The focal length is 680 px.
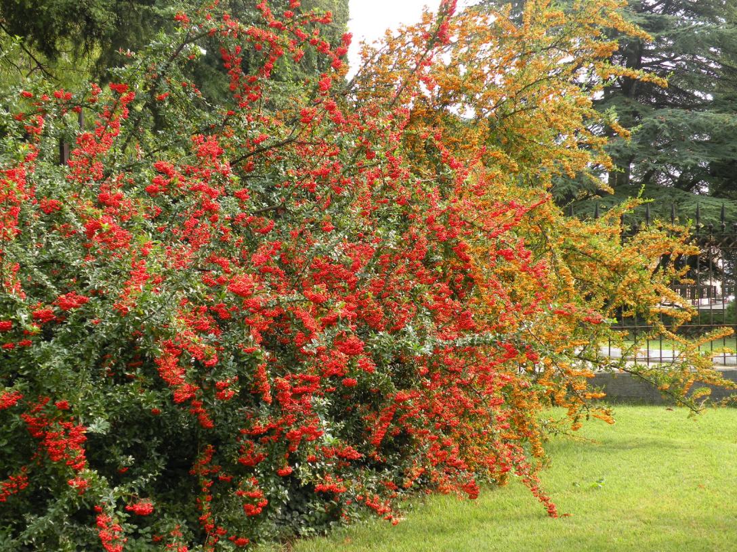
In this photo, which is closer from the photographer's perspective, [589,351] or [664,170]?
[589,351]

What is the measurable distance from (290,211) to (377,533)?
2153mm

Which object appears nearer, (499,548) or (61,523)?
(61,523)

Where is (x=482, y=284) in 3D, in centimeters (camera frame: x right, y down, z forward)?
(83, 6, 499)

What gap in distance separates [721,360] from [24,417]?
9986 millimetres

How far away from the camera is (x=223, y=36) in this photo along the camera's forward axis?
519 cm

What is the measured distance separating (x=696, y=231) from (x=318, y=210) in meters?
6.49

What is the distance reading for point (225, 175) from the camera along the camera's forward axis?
4.29m

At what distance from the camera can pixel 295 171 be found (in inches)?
191

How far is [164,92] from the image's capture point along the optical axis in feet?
16.5

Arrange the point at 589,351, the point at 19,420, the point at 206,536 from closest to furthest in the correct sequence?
the point at 19,420 < the point at 206,536 < the point at 589,351

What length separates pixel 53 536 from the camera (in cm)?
322

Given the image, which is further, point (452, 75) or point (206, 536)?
point (452, 75)

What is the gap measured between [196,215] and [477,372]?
2052 millimetres

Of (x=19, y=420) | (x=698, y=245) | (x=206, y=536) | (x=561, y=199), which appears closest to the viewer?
(x=19, y=420)

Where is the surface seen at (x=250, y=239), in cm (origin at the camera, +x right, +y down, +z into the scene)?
(-76, -23, 439)

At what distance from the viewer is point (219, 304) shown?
136 inches

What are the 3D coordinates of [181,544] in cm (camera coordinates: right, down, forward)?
(-97, 140, 356)

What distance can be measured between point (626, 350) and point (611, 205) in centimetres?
1168

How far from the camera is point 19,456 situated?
3.19m

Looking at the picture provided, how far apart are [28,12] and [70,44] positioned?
63.7 inches

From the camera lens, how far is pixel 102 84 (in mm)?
9633

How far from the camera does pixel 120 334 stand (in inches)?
125
